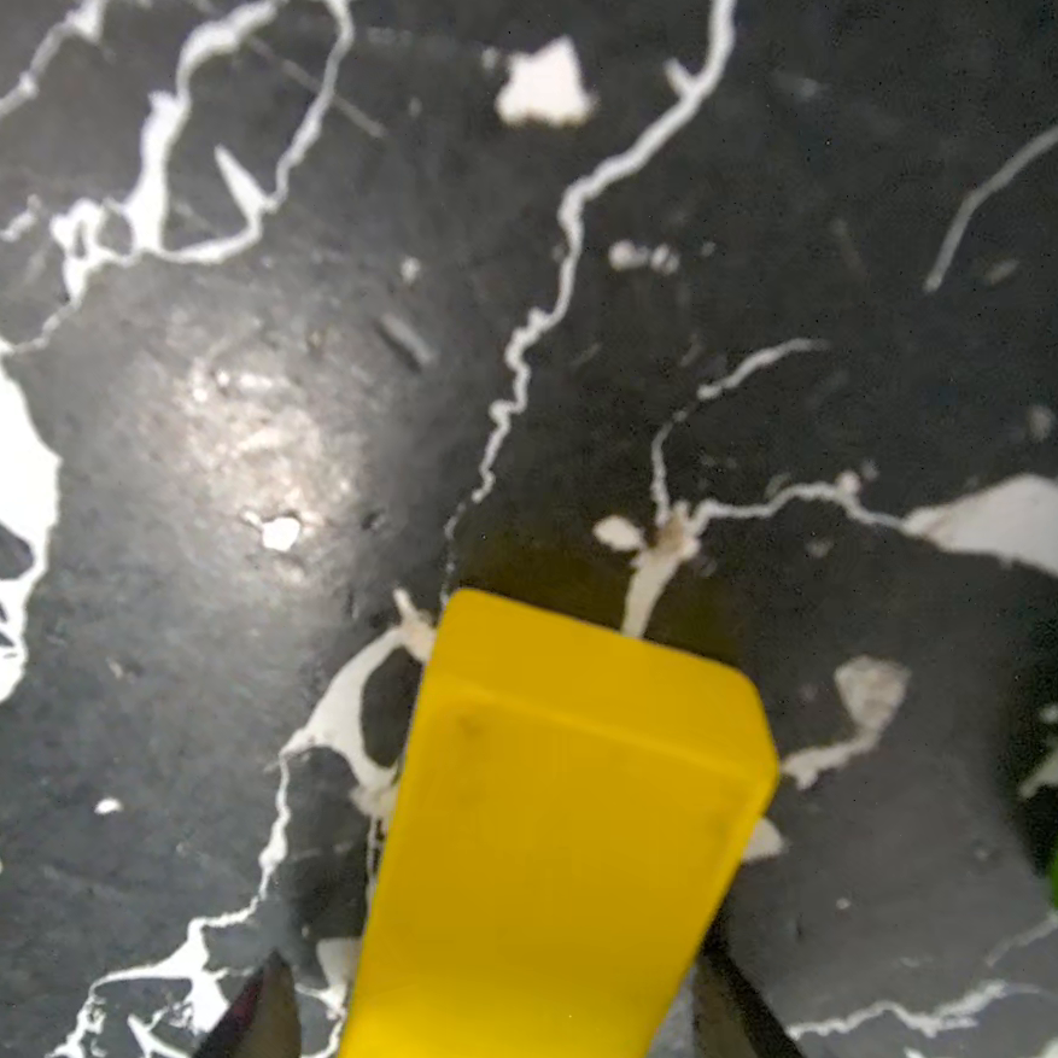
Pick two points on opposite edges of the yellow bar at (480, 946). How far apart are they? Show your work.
True size ≈ 2.9 cm
Endpoints: (367, 918), (676, 996)
Size in the image = √((676 − 367)² + (996 − 918)²) = 319 px
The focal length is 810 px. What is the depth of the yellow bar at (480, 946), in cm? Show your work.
Distance = focal length × true size / size in the image = 810 × 2.9 / 319 = 7.4 cm
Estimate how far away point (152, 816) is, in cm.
9.2
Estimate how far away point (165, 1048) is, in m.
0.110
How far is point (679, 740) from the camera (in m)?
0.064
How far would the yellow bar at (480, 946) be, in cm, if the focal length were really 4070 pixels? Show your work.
Distance = focal length × true size / size in the image = 4070 × 2.9 / 319 = 37.0 cm
